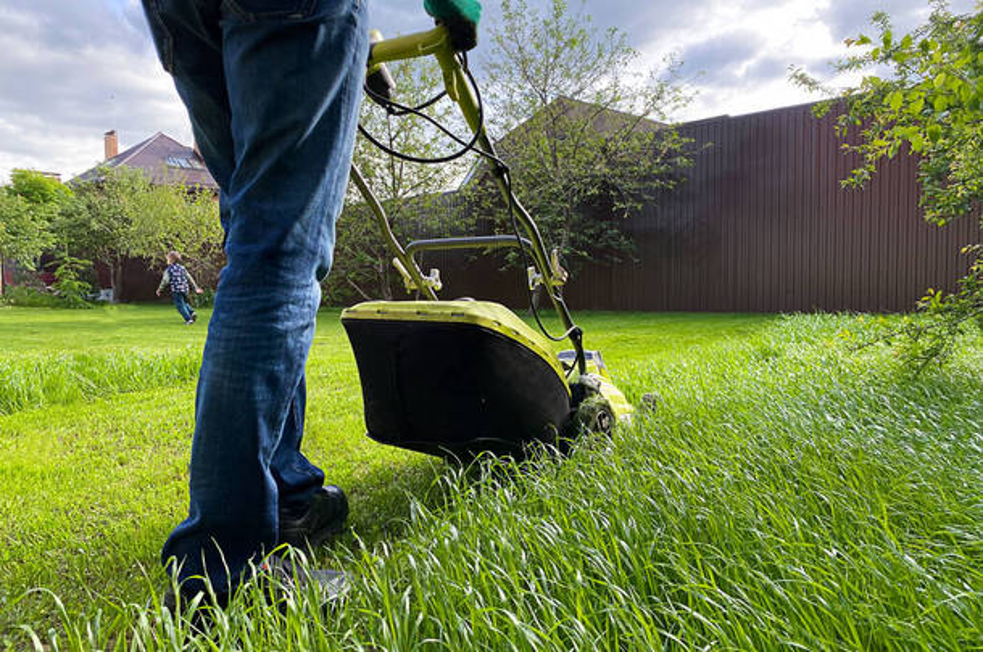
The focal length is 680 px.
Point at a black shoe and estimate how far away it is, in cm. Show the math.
Pixel: (316, 519)
Endpoints: (281, 543), (345, 498)
Apparent size = √((345 − 281)² + (543 − 498)²) = 78 px
True size ≈ 18.7 cm
Distance from the camera = focal length × true size / apparent size = 680 × 18.7 / 78 = 163.0 cm
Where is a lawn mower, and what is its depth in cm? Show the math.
Pixel: (471, 338)
Endpoints: (400, 39), (503, 454)
Apparent size = √((503 − 400)² + (454 − 39)²) = 428 px
True size ≈ 106.1 cm
Distance from the camera = focal length × true size / apparent size = 680 × 106.1 / 428 = 168.6 cm
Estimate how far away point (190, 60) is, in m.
1.332
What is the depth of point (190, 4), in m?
1.236
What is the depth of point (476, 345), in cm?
161.3
